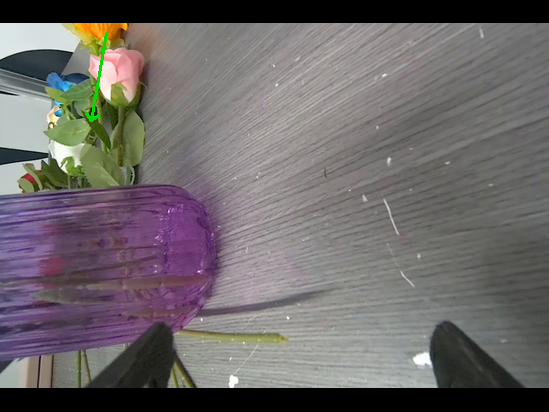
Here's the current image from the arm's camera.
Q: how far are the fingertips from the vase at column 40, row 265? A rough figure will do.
157 millimetres
